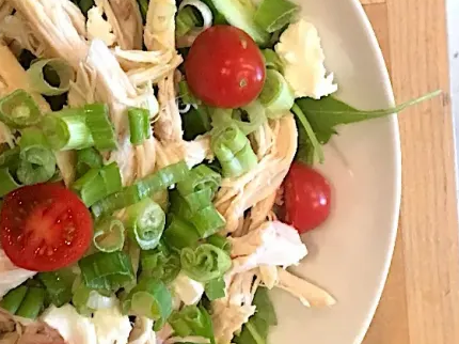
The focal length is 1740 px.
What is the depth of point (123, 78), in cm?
50.8
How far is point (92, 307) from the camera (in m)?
0.508
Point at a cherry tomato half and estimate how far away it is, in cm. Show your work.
Position in the image: (44, 228)
Edge pixels: (0, 217), (92, 237)
Apparent span = sqrt((92 - 0)^2 + (237 - 217)^2) = 94 px
True span: about 2.6 cm
Depth = focal length * true span / apparent span = 1740 * 2.6 / 94 = 48.1 cm
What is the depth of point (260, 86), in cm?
51.2
